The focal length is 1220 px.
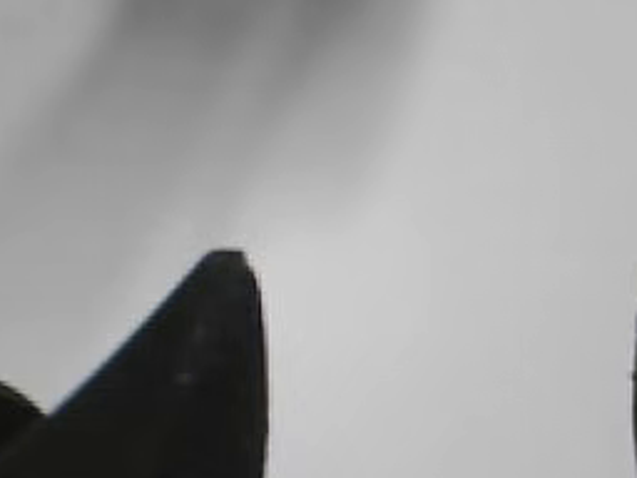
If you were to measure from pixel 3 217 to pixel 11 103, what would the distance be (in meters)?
0.039

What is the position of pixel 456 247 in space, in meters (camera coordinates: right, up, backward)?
(0.039, -0.003, -0.345)

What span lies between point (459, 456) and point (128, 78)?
0.154 meters

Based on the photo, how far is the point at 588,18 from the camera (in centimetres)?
37.4

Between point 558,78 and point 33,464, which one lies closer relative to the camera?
point 33,464

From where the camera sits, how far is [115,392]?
0.307 feet

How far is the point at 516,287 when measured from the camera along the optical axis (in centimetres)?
33.8

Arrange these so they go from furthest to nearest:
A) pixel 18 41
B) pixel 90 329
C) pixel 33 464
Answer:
pixel 18 41 → pixel 90 329 → pixel 33 464

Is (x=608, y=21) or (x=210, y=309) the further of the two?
(x=608, y=21)

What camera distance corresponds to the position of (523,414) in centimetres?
32.3

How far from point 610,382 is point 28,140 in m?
0.184

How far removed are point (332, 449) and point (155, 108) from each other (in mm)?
119

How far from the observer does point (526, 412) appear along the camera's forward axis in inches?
12.72

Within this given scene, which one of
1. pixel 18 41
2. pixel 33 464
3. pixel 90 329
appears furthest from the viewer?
pixel 18 41

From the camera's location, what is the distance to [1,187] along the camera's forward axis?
370 millimetres

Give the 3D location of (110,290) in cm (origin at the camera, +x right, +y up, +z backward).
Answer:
(-5.7, -1.3, -35.2)

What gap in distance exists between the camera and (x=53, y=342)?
34.7cm

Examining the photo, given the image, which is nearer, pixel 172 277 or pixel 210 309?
pixel 210 309

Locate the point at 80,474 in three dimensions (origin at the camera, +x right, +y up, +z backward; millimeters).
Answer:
(-15, -15, -84)

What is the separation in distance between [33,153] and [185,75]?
0.161 feet

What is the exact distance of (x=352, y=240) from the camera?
350 millimetres

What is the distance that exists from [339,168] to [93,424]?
27.4 centimetres

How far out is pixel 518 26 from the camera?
1.233ft
